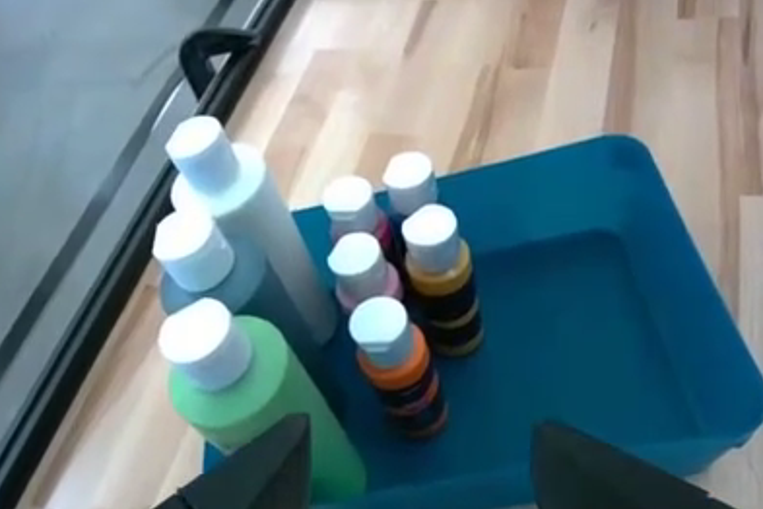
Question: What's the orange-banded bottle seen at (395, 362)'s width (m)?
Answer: 0.030 m

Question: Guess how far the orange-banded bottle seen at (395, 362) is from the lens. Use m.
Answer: 0.286 m

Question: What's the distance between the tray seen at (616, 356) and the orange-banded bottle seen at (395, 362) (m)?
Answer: 0.144 m

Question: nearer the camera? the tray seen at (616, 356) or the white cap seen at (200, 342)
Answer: The white cap

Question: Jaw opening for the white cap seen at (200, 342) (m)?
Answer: 0.025 m

